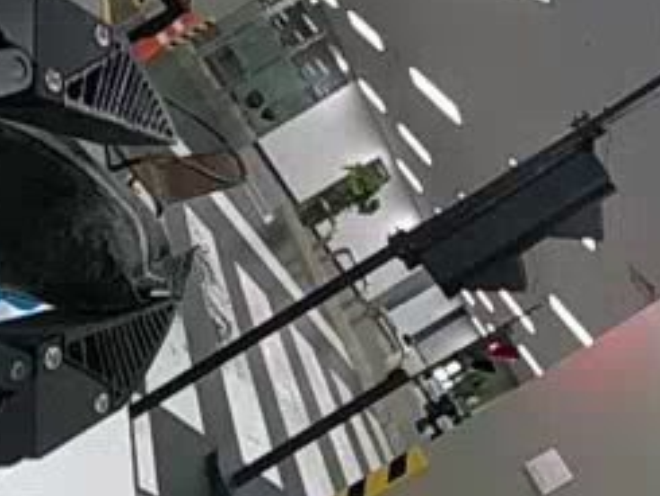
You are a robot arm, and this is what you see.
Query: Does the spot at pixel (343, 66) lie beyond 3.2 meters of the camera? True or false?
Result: True
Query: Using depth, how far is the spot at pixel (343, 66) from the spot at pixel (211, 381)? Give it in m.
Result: Just about 5.8 meters.
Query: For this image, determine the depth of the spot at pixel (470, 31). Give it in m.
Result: Depth: 4.9 meters.
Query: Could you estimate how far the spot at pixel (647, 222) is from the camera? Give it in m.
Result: It's 3.8 meters away.
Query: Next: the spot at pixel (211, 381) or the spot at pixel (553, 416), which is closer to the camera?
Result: The spot at pixel (553, 416) sits closer.
